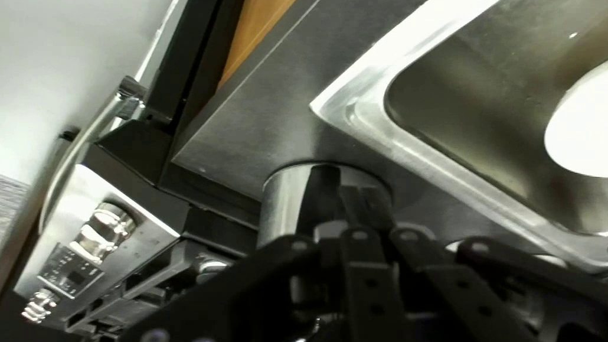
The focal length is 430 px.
lens-to-dark strip @ (320, 198) distance (metres): 0.389
lens-to-surface at (560, 115) distance (metres): 0.452
lens-to-surface at (25, 295) distance (metres): 0.964
lens-to-surface at (486, 32) distance (metres): 0.417
lens-to-surface at (447, 163) distance (metres): 0.443
lens-to-surface at (71, 181) distance (metres): 0.486
true distance the surface at (447, 163) to the surface at (71, 181) (metres): 0.413
